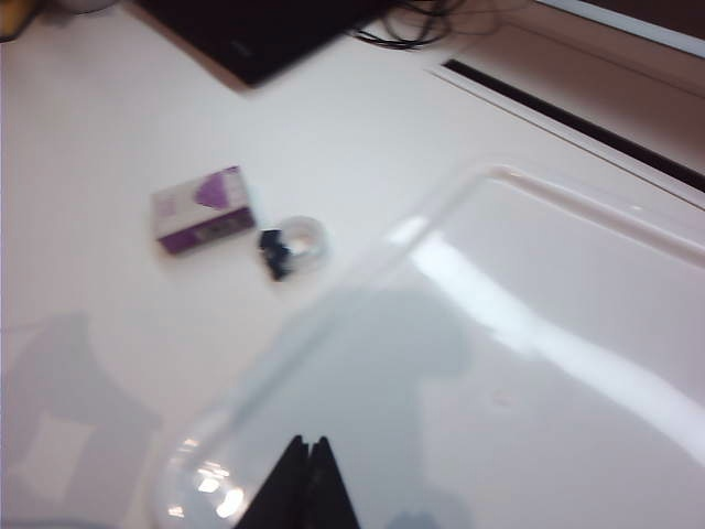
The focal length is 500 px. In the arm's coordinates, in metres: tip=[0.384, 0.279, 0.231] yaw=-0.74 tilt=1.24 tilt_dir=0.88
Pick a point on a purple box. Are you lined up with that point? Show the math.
Purple box: at (202, 209)
Where the gripper would land if it went straight down: below the picture
Offset right in the picture ≈ -0.142 m
Offset up in the picture ≈ 0.243 m
Picture right, in the arm's axes = (cos(yaw), sin(yaw)) = (cos(-0.74), sin(-0.74)) = (0.738, -0.674)
Picture up, in the arm's axes = (-sin(yaw), cos(yaw)) = (0.674, 0.738)
Move = offset right × picture right + offset up × picture up = -0.142 × (0.738, -0.674) + 0.243 × (0.674, 0.738) = (0.059, 0.275) m
New position = tip + move = (0.384, 0.279) + (0.059, 0.275) = (0.443, 0.554) m
Length of the move = √(0.059² + 0.275²) = 0.281 m
Lined up (within 0.02 m)? 0.281 ≥ 0.02, so no
